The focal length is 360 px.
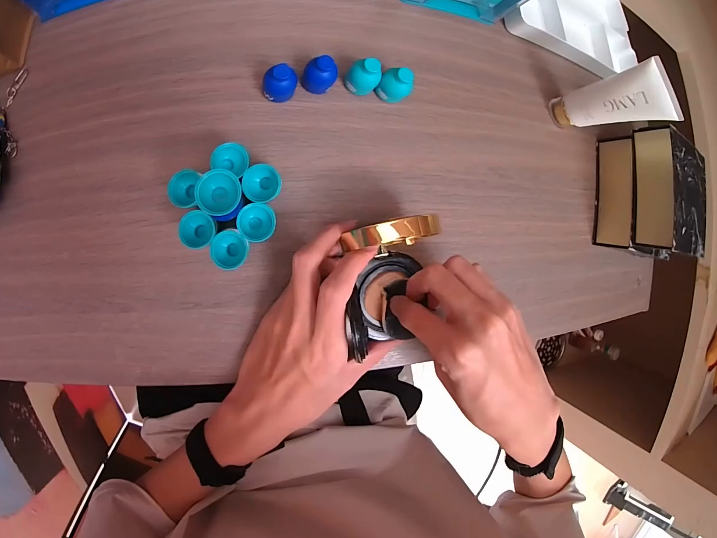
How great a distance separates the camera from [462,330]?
21.3cm

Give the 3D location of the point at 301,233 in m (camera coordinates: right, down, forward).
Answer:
(-0.045, -0.028, 0.278)

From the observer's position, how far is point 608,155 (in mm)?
340

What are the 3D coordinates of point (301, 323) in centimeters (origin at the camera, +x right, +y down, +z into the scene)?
(-3.8, 3.6, 23.3)

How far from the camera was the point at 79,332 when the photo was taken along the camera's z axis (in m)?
0.233

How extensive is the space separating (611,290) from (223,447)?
0.494m

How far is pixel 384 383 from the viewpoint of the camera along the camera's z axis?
44.3 centimetres

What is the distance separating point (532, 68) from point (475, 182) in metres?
0.168

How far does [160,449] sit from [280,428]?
217 mm

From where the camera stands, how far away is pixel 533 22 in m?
0.317

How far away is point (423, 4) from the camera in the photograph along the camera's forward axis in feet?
0.906

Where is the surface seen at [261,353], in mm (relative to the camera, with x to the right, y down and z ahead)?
(-73, 65, 259)

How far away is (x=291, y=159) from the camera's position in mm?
271

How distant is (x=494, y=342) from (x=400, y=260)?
0.109m

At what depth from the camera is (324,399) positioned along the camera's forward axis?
0.256m

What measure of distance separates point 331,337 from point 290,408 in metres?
0.069

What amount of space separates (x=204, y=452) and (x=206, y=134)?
25.9 centimetres

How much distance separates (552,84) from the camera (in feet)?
1.077
